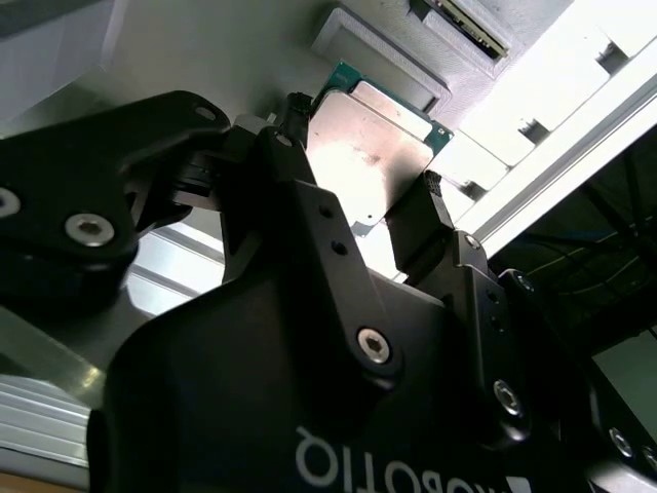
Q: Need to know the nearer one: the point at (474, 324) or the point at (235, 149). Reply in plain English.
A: the point at (474, 324)
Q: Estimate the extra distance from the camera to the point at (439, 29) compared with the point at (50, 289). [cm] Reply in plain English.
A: Roughly 7.7cm.
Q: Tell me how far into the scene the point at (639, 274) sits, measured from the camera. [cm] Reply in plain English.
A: I'd estimate 130.9cm.
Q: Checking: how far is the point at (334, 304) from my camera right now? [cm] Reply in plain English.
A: Estimated at 7.0cm.
